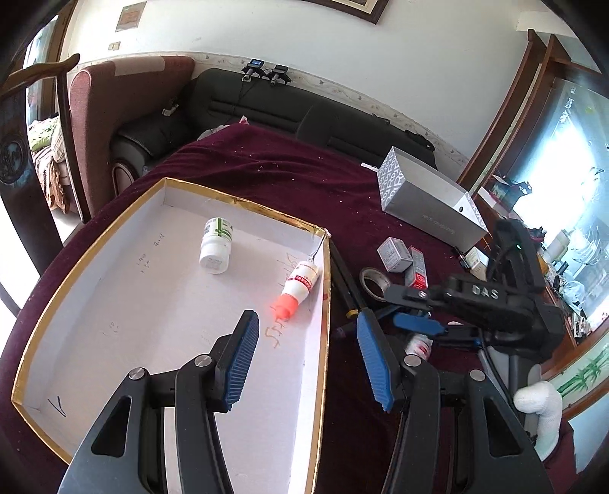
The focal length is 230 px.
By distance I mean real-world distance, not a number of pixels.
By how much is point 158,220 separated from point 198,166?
0.162m

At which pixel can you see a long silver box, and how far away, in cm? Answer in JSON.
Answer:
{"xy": [430, 201], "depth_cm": 44.7}

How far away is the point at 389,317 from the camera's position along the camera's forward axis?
0.264 meters

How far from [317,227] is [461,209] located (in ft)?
1.855

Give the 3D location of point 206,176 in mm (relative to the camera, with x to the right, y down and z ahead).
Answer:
(-157, -128, 333)

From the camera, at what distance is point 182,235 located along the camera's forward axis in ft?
0.820

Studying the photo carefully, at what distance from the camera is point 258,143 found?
53.9 centimetres

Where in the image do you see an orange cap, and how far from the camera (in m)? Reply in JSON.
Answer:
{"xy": [285, 307], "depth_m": 0.228}

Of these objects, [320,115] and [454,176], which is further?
[454,176]

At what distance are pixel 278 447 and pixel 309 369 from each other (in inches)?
2.97

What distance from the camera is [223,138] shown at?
48.2 centimetres

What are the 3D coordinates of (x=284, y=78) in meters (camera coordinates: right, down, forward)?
(-0.142, -1.193, 1.221)

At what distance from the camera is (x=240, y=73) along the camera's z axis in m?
1.164

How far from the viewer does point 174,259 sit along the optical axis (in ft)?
0.738

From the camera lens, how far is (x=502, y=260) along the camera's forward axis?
5.81 inches

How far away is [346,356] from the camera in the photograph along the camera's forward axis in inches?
8.93

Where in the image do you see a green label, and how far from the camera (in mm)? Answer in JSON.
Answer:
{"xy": [223, 228], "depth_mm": 242}

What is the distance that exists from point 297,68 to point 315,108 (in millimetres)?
395

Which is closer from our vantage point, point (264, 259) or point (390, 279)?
point (264, 259)

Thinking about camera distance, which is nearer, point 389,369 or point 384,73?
point 389,369
